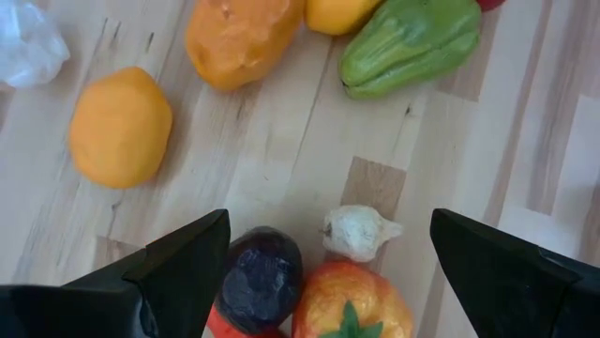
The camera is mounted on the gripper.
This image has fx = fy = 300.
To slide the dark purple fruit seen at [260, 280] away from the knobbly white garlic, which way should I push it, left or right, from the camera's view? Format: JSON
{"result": "left"}

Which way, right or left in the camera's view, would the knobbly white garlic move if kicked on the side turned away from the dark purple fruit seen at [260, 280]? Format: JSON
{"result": "left"}

